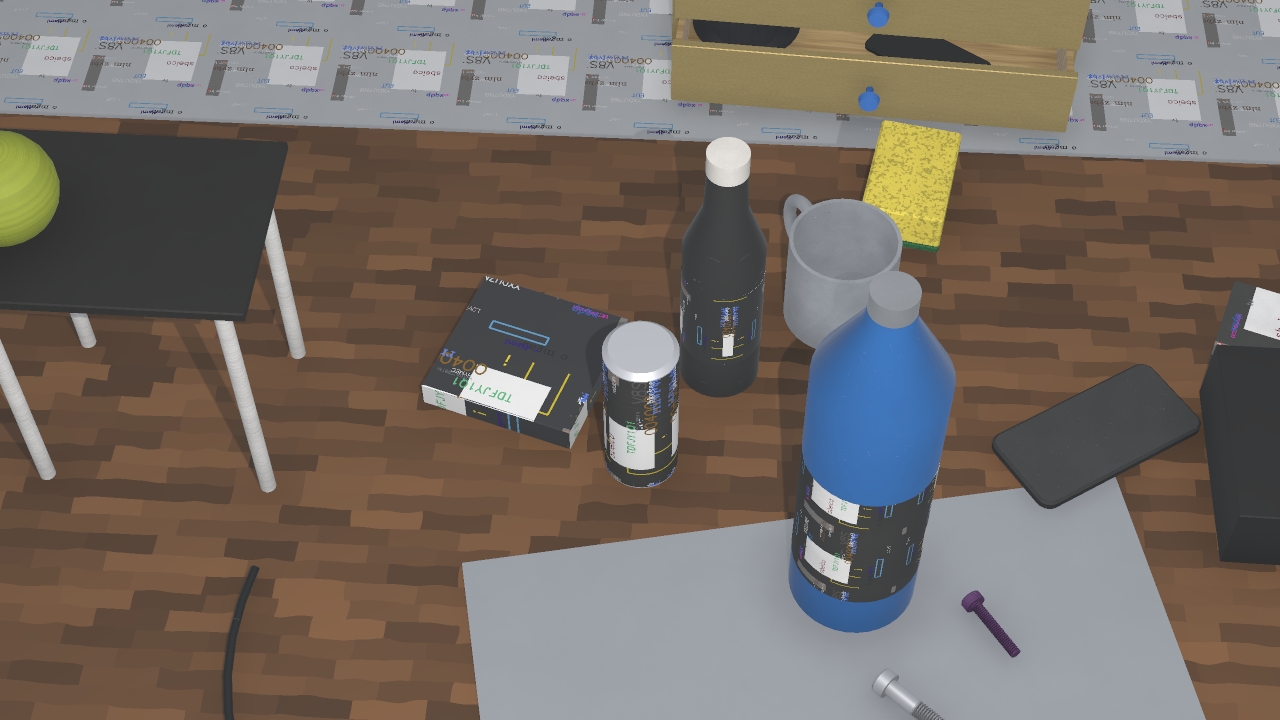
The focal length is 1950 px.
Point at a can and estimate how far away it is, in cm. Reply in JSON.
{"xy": [641, 403], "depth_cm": 132.5}
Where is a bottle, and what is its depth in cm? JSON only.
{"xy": [869, 460], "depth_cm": 117.3}
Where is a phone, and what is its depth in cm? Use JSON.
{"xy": [1095, 435], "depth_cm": 142.5}
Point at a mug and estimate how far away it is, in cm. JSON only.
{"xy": [835, 253], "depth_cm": 151.8}
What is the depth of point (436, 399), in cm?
144.9
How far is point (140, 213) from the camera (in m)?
1.286
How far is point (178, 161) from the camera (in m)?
1.315
